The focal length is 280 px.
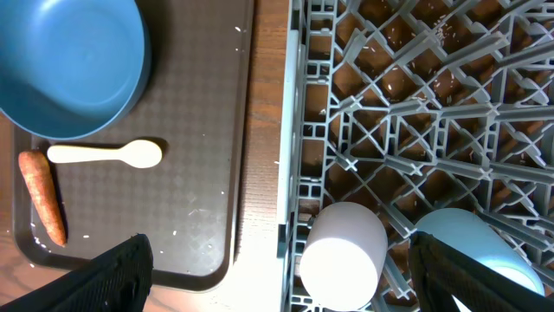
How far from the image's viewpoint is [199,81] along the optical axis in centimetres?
33.4

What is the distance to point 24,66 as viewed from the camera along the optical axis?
346 millimetres

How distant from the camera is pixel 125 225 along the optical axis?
361 millimetres

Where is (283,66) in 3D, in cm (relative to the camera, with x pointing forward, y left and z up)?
(32.3, -1.1, 10.1)

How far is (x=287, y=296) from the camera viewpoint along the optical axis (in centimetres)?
30.9

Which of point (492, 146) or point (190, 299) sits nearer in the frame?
point (492, 146)

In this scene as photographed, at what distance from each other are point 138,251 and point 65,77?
0.372m

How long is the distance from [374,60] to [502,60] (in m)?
0.122

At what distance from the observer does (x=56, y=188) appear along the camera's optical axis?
367 mm

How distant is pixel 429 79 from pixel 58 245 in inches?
19.75

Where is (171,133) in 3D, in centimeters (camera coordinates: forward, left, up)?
(34.3, 12.5, 2.5)

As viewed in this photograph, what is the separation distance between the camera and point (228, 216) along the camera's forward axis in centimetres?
34.2

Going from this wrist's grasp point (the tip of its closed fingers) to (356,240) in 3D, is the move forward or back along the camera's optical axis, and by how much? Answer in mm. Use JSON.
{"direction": "forward", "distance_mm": 113}

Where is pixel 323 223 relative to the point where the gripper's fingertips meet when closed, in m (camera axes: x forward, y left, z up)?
(0.144, -0.042, -0.023)

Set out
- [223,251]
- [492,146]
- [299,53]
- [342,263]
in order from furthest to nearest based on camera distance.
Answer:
[223,251] > [492,146] > [299,53] > [342,263]

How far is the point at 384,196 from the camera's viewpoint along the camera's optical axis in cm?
31.4

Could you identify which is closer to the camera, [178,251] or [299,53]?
[299,53]

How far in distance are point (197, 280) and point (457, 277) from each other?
34.2 cm

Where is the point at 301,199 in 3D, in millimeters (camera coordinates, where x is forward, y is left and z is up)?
(324, -31, -52)

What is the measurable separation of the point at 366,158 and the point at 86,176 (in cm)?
35.0

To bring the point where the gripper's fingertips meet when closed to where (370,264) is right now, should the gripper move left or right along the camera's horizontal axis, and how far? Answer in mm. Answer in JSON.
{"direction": "right", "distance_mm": 68}

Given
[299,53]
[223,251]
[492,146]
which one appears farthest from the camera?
[223,251]

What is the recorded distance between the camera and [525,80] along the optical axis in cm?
27.5

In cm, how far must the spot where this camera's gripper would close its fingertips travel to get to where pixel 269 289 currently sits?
28.5

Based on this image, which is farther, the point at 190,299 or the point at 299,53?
the point at 190,299

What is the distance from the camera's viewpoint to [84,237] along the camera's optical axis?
1.210ft

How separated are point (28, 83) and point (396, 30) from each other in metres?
0.441
